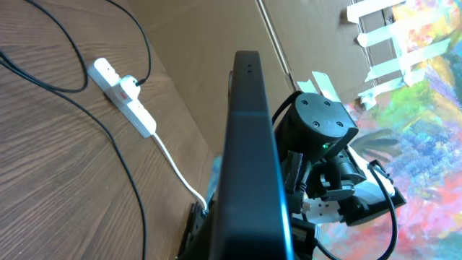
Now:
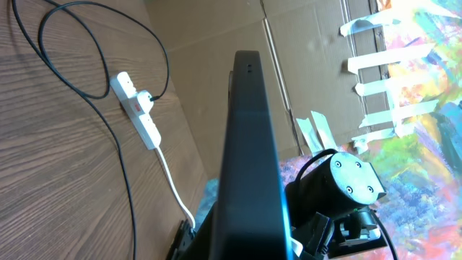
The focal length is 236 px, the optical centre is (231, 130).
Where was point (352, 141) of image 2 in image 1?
[359, 98]
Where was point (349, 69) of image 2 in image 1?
[348, 19]
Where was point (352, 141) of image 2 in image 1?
[359, 97]
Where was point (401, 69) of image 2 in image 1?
[406, 10]
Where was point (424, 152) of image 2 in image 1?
[436, 97]
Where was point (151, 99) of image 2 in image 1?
[136, 83]
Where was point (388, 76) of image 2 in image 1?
[392, 21]
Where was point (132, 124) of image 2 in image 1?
[121, 114]
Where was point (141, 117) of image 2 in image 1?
[129, 105]
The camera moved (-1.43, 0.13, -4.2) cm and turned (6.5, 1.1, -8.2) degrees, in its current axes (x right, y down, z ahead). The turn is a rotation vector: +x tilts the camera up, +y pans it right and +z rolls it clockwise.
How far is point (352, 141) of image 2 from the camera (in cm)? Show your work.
Same point in image 1: (359, 98)
Lens distortion: small
Corrected for the turn = (359, 98) rotated by (-6.5, -1.1, 8.2) degrees = (354, 143)
Parallax in x = 354 - 352 = 2 px, too small to triangulate
Depth: about 103.3 cm
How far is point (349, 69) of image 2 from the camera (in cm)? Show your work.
Same point in image 1: (348, 19)
Lens distortion: small
Corrected for the turn = (348, 19) rotated by (-6.5, -1.1, 8.2) degrees = (350, 67)
Parallax in y = 67 - 69 = -2 px, too small to triangulate
Depth: about 95.1 cm
